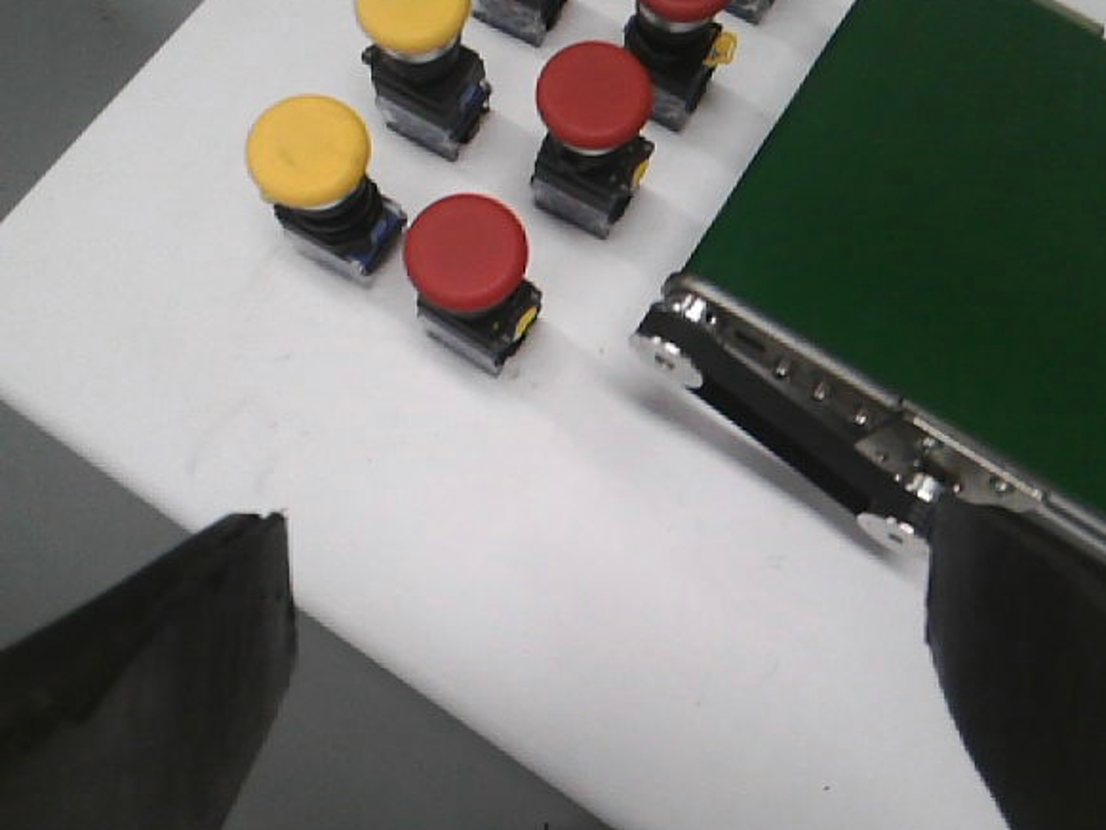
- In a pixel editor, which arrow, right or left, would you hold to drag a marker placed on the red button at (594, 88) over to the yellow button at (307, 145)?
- left
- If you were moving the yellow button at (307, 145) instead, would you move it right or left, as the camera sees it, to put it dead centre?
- right
